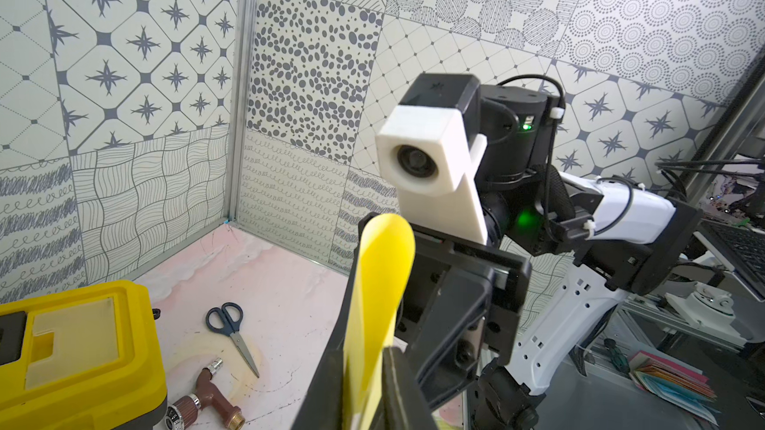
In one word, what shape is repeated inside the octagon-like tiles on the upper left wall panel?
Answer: Stars
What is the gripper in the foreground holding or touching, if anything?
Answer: It is holding a yellow, curved, thin object between its fingers.
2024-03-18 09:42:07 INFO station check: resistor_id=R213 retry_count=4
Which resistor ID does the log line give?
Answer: R213
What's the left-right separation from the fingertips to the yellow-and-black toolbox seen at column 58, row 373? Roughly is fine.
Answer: 300 millimetres left.
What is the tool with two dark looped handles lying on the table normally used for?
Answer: Cutting things like paper
